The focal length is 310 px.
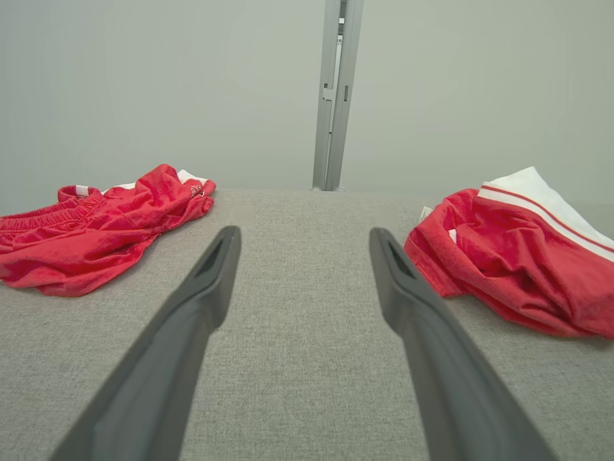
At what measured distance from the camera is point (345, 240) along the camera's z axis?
376 mm

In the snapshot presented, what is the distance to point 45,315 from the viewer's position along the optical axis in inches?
10.06

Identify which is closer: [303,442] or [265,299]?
[303,442]

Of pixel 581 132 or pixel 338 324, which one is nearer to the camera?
pixel 338 324

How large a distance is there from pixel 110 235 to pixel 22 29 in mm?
672

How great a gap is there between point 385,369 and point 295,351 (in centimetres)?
6.9

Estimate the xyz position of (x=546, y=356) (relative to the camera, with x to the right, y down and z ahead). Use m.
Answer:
(0.194, 0.102, 0.256)

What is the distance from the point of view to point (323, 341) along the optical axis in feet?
0.828

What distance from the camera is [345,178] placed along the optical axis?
0.858 metres

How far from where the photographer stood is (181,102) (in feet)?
2.343

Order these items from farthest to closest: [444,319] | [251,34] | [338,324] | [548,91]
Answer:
[548,91]
[251,34]
[338,324]
[444,319]

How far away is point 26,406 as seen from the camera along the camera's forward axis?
0.195 metres

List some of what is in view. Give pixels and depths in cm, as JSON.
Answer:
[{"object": "grey metal post", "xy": [329, 95], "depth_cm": 74.3}, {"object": "bunched red garment", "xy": [526, 276], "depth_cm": 26.6}, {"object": "grey table", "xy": [295, 358], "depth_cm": 23.9}, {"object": "pale wall", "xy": [110, 84], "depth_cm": 67.7}]

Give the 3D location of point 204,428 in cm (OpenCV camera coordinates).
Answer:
(-6.5, 12.6, 19.7)

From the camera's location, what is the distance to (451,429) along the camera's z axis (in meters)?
0.057

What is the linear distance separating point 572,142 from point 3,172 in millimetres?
1533

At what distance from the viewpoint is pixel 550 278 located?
25.9 cm

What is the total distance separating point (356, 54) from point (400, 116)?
0.619 feet
